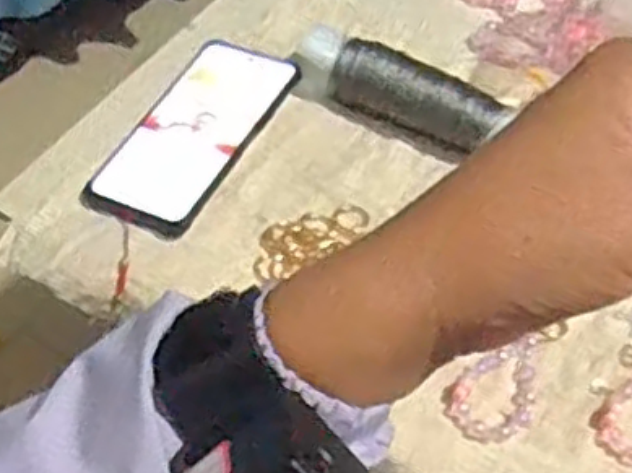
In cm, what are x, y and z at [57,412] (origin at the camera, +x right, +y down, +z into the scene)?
(-8.2, 5.5, 28.5)

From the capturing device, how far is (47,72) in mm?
1435

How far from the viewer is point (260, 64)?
652mm

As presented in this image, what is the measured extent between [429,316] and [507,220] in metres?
0.032

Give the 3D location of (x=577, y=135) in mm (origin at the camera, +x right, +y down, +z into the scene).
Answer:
(67, -25, 254)

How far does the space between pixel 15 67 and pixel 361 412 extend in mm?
1273

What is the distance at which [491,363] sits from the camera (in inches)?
20.97

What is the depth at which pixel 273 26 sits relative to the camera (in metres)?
0.685

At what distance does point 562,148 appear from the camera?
0.253 m

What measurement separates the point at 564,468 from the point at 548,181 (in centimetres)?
29.4

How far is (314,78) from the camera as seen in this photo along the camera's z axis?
64.0cm

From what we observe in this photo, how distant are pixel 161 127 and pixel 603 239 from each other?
0.423 metres

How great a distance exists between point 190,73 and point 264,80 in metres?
0.052

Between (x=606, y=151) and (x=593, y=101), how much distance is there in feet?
0.055

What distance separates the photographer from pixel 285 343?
0.265 meters

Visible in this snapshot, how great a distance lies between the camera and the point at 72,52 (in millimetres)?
1481

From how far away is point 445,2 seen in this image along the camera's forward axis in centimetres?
73.1

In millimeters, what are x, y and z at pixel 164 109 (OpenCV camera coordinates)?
(-102, -84, 633)
